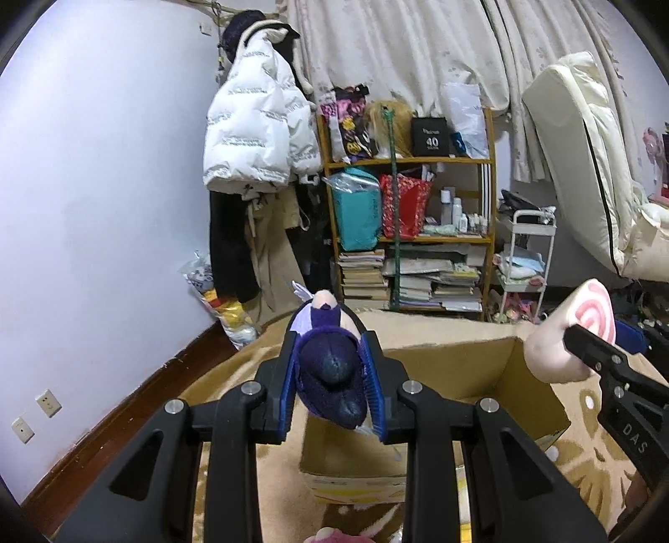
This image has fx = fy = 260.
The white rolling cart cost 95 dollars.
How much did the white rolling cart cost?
The white rolling cart cost 95 dollars.
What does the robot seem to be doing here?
It seems to be moving soft toys into or out of an open cardboard box.
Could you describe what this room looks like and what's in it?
It's a lived-in room with pale walls, patterned curtains, and a shelf packed with bags, bottles and stacks of books or papers. A white puffer jacket hangs with other clothes by the wall, and a white cushioned chair is on the right. In front, a black gripper holds a dark purple plush-like object near an open cardboard box on a tan patterned blanket.
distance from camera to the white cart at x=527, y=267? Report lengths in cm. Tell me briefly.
In camera coordinates, the white cart at x=527, y=267 has a depth of 78.0 cm.
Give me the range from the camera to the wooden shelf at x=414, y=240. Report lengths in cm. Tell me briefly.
The depth of the wooden shelf at x=414, y=240 is 101.4 cm.
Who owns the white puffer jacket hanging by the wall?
The photo can't tell me that.
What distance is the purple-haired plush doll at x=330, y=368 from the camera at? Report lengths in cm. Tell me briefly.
The range from the camera to the purple-haired plush doll at x=330, y=368 is 9.2 cm.
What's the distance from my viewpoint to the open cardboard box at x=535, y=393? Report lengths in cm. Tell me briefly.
The open cardboard box at x=535, y=393 sits 19.1 cm from the camera.
